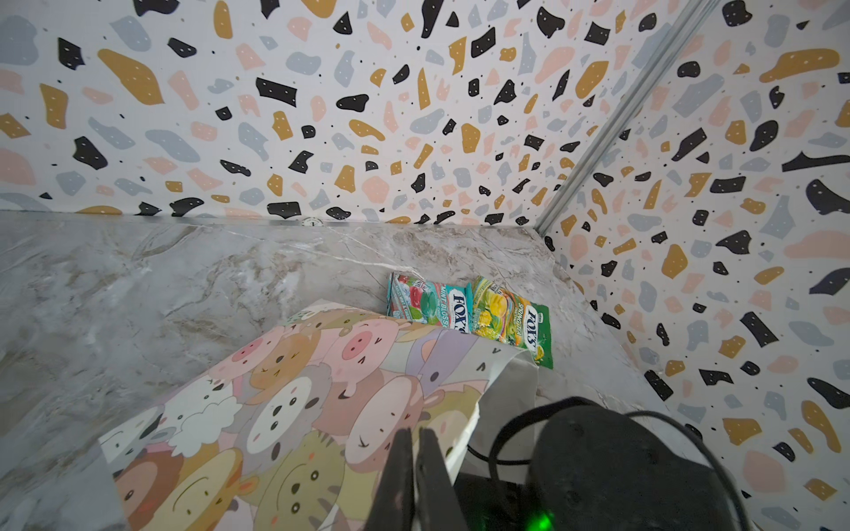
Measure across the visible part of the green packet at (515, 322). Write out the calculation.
True size ≈ 16.3 cm
Edge pixels: (471, 302), (551, 339)
Size in pixels = √((551 − 471)² + (339 − 302)²) = 88 px
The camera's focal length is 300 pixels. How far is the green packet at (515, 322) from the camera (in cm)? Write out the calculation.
Depth = focal length × true size ÷ size in pixels = 300 × 16.3 ÷ 88 = 55.6 cm
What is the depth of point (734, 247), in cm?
52.2
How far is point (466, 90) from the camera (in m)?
0.513
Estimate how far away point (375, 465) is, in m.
0.149
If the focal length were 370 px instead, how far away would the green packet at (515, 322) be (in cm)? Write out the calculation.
Depth = focal length × true size ÷ size in pixels = 370 × 16.3 ÷ 88 = 68.5 cm
